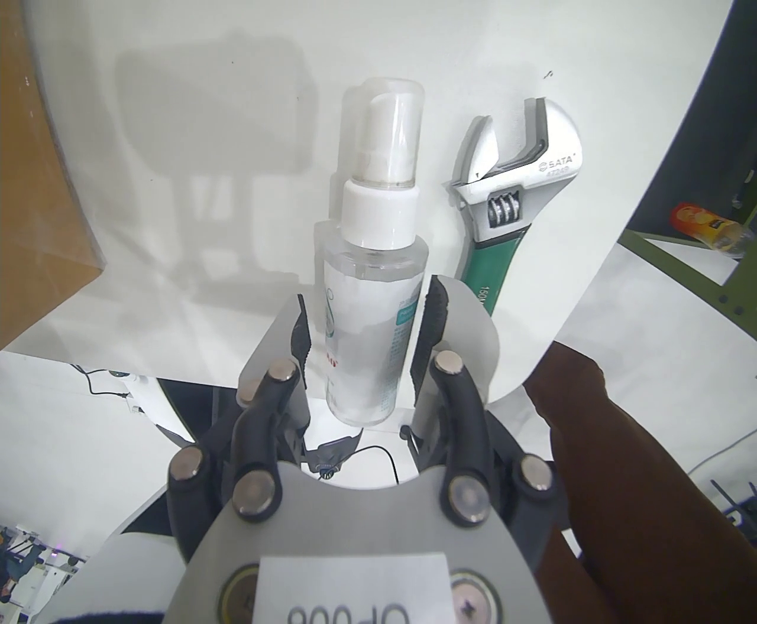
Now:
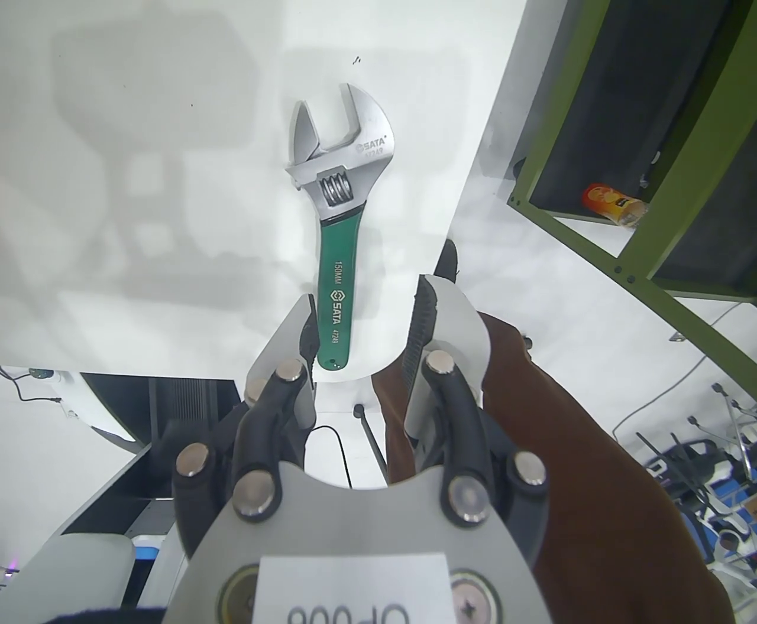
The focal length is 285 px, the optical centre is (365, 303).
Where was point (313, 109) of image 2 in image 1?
[497, 125]
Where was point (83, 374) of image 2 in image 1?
[158, 380]
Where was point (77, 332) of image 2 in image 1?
[195, 344]
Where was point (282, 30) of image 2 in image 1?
[479, 41]
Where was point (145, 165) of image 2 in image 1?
[304, 181]
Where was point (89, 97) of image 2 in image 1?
[259, 109]
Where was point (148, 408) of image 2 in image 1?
[210, 414]
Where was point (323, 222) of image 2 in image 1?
[478, 244]
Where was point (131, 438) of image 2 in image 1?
[191, 439]
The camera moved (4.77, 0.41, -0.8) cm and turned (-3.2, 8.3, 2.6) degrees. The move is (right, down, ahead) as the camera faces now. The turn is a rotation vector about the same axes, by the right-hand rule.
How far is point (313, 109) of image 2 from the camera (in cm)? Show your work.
Same point in image 1: (497, 125)
Lens distortion: too large to triangulate
Depth by eye ≈ 10.6 cm
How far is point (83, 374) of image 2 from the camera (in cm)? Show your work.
Same point in image 1: (158, 380)
Lens distortion: too large to triangulate
Depth by eye ≈ 55.5 cm
